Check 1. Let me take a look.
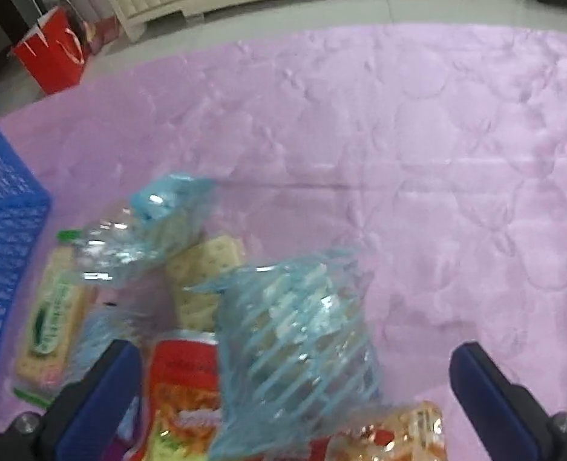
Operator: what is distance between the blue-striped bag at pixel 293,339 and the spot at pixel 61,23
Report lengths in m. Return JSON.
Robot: {"answer_m": 1.864}
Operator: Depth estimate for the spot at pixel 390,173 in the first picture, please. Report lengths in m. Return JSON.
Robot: {"answer_m": 0.214}
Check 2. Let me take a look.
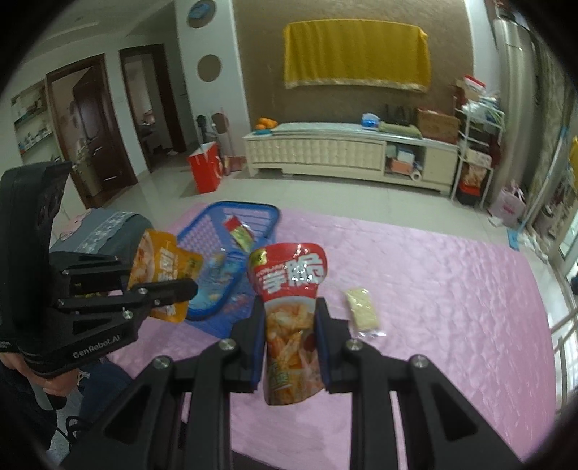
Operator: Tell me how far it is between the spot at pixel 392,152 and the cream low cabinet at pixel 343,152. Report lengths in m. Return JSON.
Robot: {"answer_m": 0.361}
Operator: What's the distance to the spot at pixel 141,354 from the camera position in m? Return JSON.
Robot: {"answer_m": 0.318}
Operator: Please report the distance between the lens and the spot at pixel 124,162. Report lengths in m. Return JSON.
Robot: {"answer_m": 2.084}
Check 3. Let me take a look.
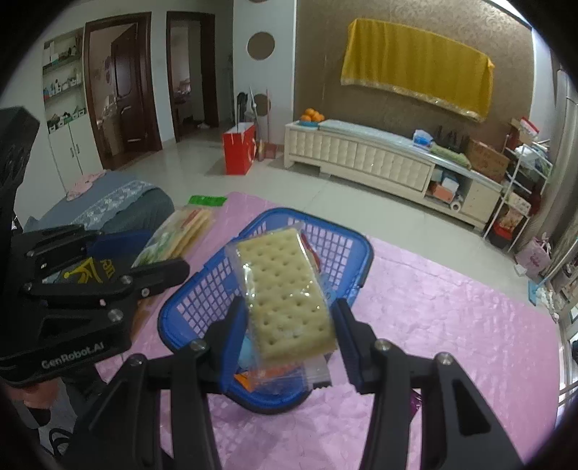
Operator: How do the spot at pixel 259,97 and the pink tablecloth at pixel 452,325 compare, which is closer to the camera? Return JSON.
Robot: {"answer": "pink tablecloth at pixel 452,325"}
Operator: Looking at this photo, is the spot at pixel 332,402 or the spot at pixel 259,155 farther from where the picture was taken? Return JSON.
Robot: {"answer": "spot at pixel 259,155"}
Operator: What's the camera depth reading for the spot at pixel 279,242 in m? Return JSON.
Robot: {"answer_m": 0.135}
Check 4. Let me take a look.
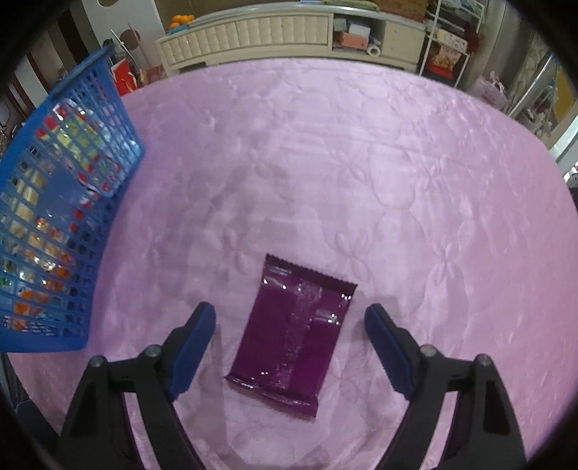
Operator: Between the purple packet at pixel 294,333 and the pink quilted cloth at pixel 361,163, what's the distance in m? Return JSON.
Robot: {"answer_m": 0.117}
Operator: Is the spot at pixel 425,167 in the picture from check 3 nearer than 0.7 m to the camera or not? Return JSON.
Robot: {"answer": false}
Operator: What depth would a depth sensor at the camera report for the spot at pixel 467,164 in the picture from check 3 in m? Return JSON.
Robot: {"answer_m": 1.035}
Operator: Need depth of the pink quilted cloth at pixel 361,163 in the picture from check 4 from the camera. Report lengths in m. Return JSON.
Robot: {"answer_m": 0.141}
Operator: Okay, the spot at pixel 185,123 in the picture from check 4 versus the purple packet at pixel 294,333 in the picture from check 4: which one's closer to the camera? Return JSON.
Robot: {"answer": "purple packet at pixel 294,333 in the picture from check 4"}
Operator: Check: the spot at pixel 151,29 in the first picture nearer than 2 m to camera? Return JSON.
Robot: {"answer": true}
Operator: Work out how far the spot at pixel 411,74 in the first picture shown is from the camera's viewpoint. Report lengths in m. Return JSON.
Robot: {"answer_m": 0.257}
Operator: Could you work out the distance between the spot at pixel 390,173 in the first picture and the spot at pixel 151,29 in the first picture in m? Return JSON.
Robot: {"answer_m": 1.699}
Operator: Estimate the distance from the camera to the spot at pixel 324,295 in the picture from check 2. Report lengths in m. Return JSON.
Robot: {"answer_m": 0.405}
